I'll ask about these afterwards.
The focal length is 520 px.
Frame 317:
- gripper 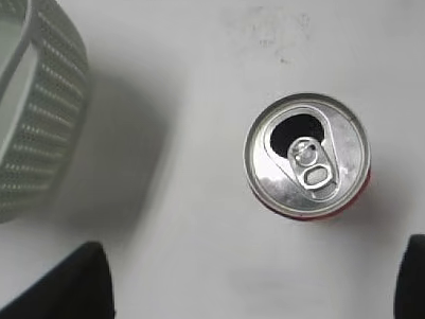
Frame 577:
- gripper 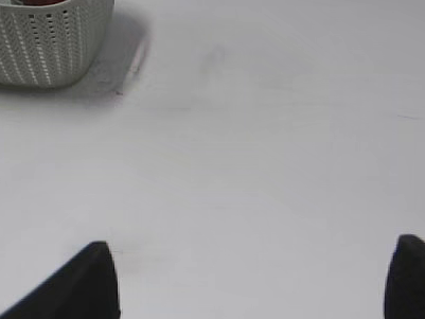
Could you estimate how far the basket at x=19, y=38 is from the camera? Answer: 16.0 inches.
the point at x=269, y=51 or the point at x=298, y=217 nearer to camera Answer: The point at x=298, y=217.
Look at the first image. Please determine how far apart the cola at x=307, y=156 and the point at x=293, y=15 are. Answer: 7.2 inches.
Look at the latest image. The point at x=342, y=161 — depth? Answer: 16.3 inches.
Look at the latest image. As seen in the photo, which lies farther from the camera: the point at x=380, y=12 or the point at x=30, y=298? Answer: The point at x=380, y=12.
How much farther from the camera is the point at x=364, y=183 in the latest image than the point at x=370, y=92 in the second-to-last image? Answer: 2.3 inches.
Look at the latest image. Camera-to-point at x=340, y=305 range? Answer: 13.1 inches.
